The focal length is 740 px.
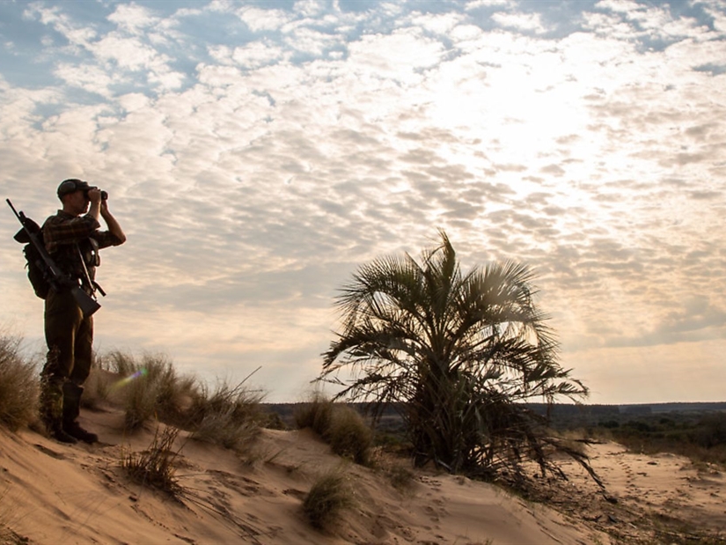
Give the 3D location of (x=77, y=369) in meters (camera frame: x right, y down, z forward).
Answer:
(-2.48, 0.85, 6.65)

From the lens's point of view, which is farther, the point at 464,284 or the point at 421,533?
the point at 464,284

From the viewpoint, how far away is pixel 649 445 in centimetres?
2406

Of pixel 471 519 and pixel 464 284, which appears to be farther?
pixel 464 284

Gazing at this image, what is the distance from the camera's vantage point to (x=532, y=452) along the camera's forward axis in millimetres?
11855

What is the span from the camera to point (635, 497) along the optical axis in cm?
1360

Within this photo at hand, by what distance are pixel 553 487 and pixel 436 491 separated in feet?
15.3

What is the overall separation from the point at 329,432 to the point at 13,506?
613 centimetres

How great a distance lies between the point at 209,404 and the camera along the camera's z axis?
9381 millimetres

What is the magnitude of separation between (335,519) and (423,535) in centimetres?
121

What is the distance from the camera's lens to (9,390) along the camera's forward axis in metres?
5.73

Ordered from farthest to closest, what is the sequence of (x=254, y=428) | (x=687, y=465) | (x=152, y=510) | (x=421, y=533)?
(x=687, y=465), (x=254, y=428), (x=421, y=533), (x=152, y=510)

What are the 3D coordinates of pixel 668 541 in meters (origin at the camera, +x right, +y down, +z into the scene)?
(4.41, 3.88, 10.49)

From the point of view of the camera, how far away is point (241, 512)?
6404 millimetres

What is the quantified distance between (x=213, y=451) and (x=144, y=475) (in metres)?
1.81

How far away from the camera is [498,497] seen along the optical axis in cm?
946

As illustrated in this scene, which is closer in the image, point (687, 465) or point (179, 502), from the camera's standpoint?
point (179, 502)

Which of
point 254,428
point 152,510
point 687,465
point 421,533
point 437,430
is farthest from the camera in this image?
point 687,465

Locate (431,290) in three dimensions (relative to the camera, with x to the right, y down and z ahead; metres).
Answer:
(1.14, 0.30, 12.28)

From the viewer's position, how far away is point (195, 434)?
783 centimetres

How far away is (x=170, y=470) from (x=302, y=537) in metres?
1.27

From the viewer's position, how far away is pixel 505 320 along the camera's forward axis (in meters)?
12.2

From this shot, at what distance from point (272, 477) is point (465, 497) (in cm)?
268
